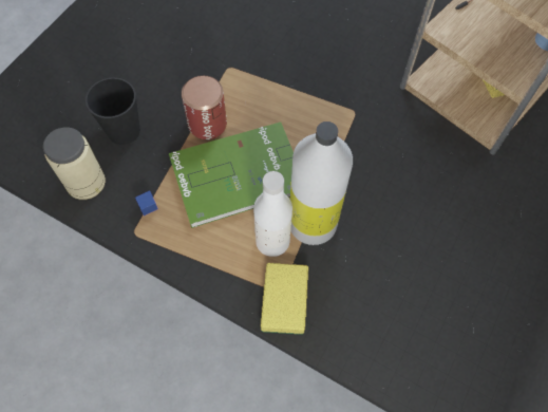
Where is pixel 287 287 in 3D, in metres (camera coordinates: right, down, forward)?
(0.023, 0.133, 1.015)

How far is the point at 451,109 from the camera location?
46.63 inches

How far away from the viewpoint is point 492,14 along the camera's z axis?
3.558 feet

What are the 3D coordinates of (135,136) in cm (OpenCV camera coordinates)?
(-26.0, -13.1, 116.3)

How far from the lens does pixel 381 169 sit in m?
1.147

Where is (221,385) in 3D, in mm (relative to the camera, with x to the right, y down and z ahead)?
(-134, 458, 1619)

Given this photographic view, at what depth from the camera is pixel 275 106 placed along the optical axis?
3.945ft

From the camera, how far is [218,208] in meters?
1.090

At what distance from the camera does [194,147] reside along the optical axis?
1142 millimetres

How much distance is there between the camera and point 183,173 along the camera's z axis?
3.670 feet

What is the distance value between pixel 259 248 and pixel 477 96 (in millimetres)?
540

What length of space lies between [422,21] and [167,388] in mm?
1109

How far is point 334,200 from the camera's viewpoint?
92.5 cm

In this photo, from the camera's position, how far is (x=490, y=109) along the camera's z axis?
118.5 centimetres

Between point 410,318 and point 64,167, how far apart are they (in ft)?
2.029
